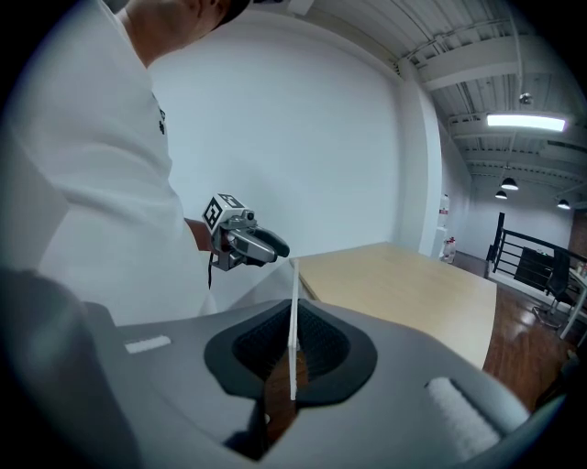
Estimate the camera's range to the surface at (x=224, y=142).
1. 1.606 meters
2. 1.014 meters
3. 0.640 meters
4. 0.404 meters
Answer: 3.
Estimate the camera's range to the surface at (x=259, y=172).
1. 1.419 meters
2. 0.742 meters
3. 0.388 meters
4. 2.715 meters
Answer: 2.
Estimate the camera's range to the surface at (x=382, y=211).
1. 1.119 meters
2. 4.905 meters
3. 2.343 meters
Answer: 1.
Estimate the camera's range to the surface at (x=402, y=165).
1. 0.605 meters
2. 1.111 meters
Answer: 2.
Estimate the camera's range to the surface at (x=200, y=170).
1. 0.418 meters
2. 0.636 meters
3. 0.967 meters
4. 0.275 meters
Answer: 2.
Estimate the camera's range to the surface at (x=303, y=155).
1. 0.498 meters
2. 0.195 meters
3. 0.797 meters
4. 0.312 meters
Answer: 3.
